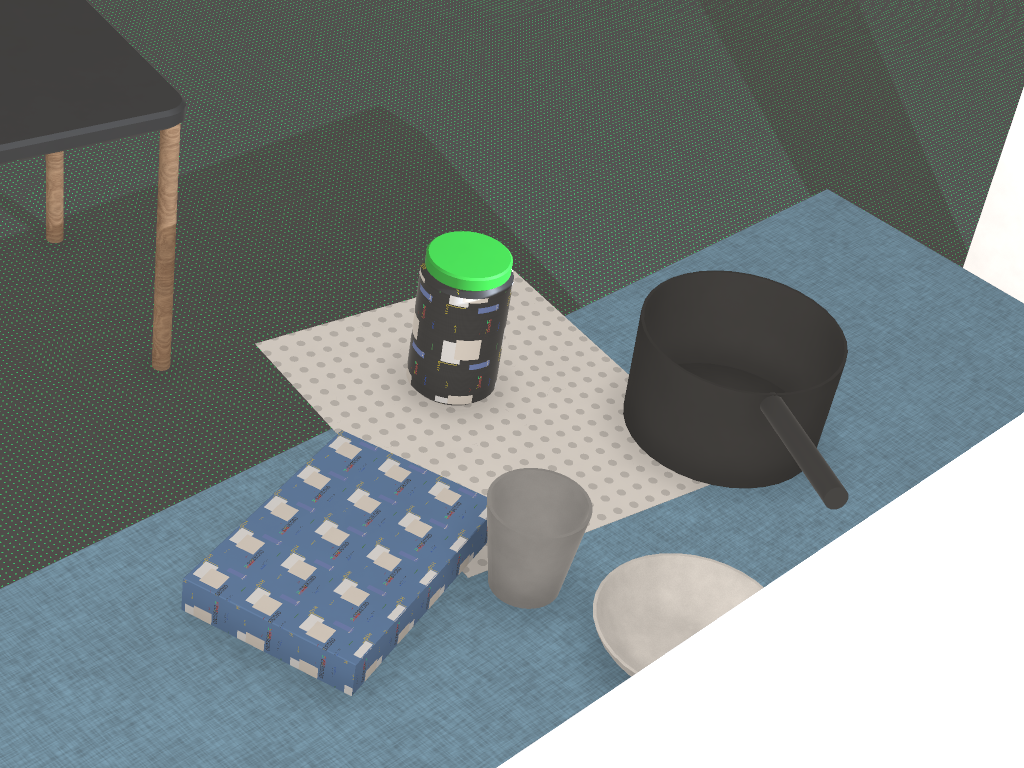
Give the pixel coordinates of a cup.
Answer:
(539,512)

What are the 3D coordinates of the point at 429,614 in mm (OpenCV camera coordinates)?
(-70, 196, 1658)

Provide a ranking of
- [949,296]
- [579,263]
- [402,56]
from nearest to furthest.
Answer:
[949,296] < [579,263] < [402,56]

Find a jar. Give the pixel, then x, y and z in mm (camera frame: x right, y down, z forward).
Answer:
(460,318), at (-48, -61, 1820)

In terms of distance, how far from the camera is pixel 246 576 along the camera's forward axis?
63.37 inches

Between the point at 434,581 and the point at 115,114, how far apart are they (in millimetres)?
1264

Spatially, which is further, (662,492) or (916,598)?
(662,492)

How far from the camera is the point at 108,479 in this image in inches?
109.38

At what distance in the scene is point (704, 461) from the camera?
1834 millimetres

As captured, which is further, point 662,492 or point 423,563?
point 662,492

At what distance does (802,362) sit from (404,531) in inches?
19.24

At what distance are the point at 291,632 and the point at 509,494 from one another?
23.5cm

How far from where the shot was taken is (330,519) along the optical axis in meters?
1.679

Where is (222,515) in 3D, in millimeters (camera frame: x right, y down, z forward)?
(-255, 116, 1720)

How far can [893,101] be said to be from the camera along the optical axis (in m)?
4.041

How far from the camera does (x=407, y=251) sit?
3.347 m

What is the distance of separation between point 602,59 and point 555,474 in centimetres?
244.8

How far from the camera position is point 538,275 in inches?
131.67

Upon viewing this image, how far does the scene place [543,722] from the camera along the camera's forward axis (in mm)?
1577
